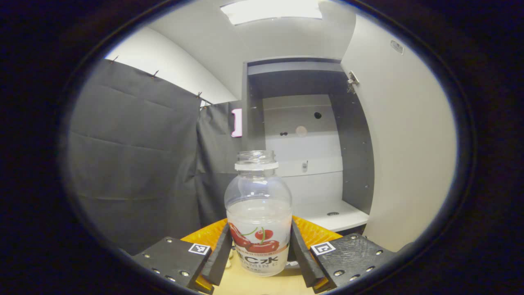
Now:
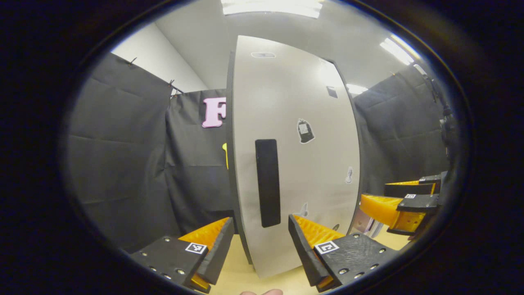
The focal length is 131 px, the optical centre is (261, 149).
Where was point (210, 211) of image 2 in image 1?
hidden
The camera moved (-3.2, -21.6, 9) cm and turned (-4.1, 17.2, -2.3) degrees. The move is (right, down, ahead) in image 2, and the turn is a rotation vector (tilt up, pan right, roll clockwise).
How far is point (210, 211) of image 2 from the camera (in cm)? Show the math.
Same point in image 1: hidden, so can't triangulate
Estimated depth ≈ 49.8 cm
